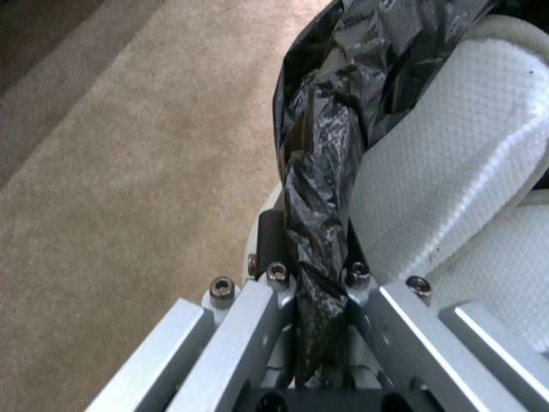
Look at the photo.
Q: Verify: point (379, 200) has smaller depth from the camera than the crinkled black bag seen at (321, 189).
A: no
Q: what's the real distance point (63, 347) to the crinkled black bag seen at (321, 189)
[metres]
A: Roughly 0.440 m.
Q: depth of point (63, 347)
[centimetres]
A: The depth is 37.8 cm.
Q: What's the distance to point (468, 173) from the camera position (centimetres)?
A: Its depth is about 13.7 cm.
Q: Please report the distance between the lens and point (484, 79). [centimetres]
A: About 13.0 cm from the camera.
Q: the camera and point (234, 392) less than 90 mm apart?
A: yes
